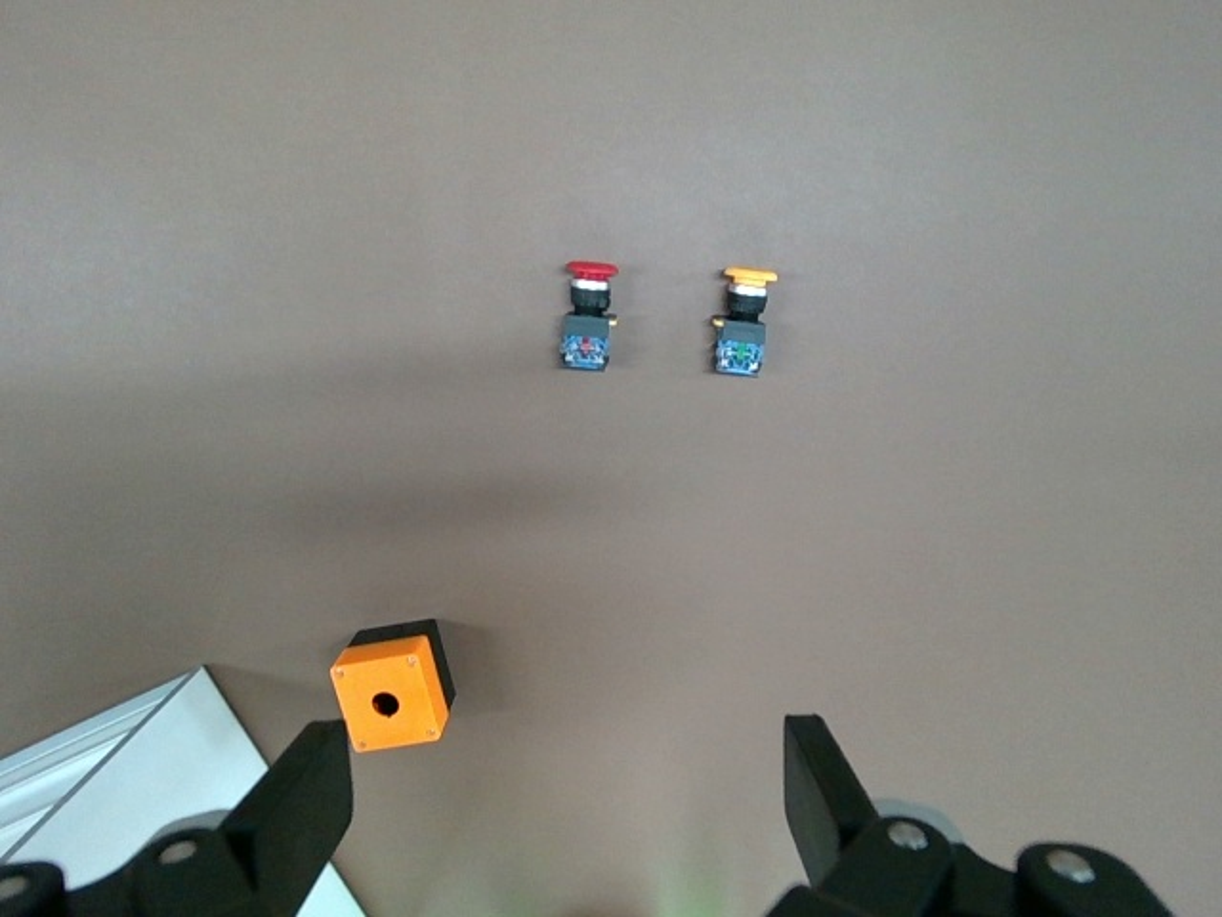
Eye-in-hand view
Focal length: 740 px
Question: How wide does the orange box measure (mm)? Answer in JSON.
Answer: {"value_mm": 88}

